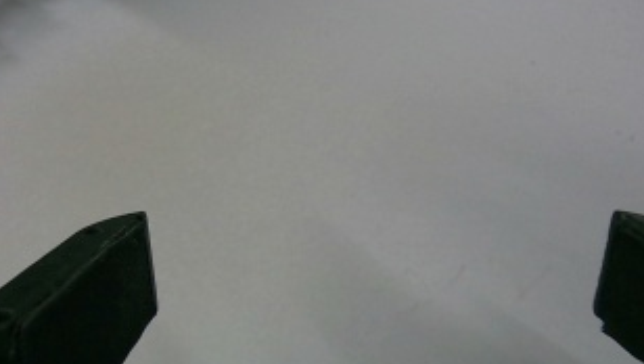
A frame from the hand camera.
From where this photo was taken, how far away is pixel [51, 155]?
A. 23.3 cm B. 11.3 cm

A

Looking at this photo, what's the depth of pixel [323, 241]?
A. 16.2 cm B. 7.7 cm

A

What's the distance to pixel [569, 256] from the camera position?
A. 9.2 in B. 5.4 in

B

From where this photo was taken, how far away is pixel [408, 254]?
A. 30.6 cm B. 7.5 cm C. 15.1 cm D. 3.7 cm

C

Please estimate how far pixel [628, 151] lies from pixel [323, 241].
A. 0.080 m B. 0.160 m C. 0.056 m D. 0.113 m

D

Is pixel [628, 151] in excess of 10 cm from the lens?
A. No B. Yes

B

